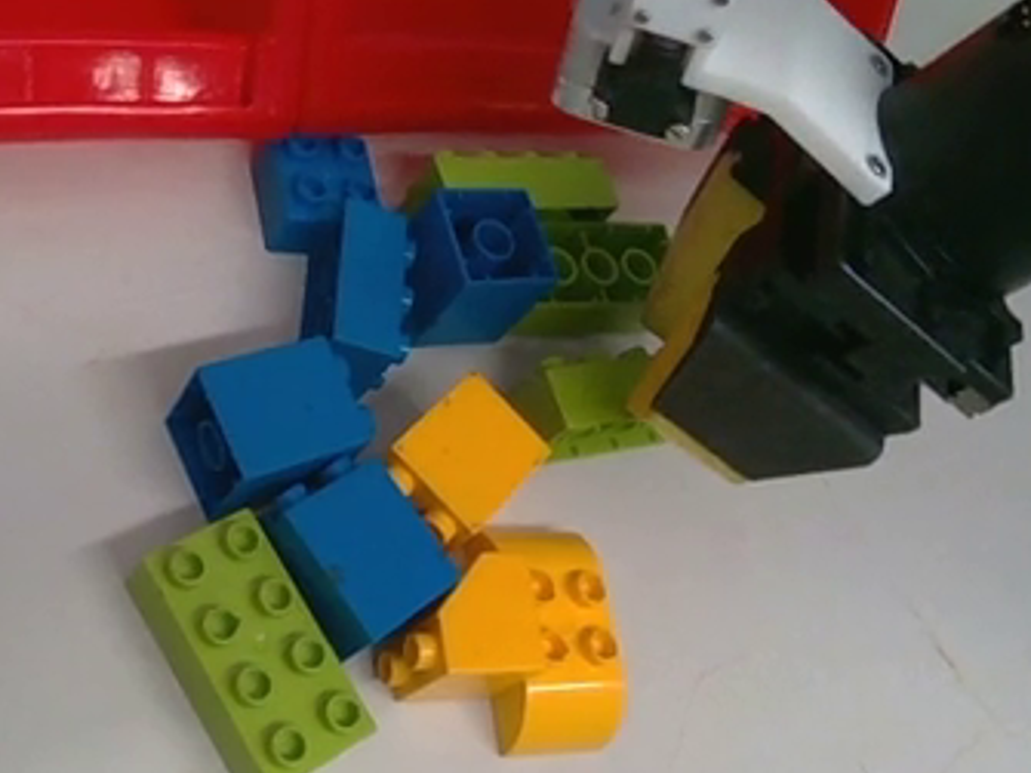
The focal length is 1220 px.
**To slide the blue brick at (x=272, y=420) until it touches the green lego at (x=580, y=398), which way, right or left, must the blue brick at (x=272, y=420) be pushed as seen in the image?**
right

**If the photo were rotated 180 degrees, which side would the green brick at (x=244, y=645) end up on, left or right?**
right

**If the items were numbered upward starting from the bottom of the picture, which of the green brick at (x=244, y=645) or the green lego at (x=580, y=398) gets the smaller number?**
the green brick

**If we want the blue brick at (x=272, y=420) and the green lego at (x=580, y=398) less likely to touch, which way should the blue brick at (x=272, y=420) be nudged sideways in the picture, right or left?**
left

**Taking the top-left corner as the origin, which would have the minimum y pixel coordinate, the green lego at (x=580, y=398) or the green brick at (x=244, y=645)?**
the green lego

